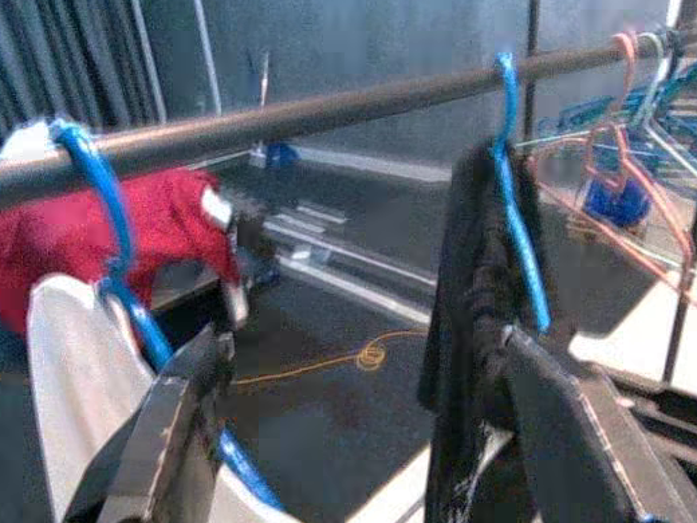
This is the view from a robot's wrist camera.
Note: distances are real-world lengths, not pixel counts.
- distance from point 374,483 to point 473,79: 891 mm
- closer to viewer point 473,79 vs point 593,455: point 593,455
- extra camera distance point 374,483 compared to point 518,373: 944 mm
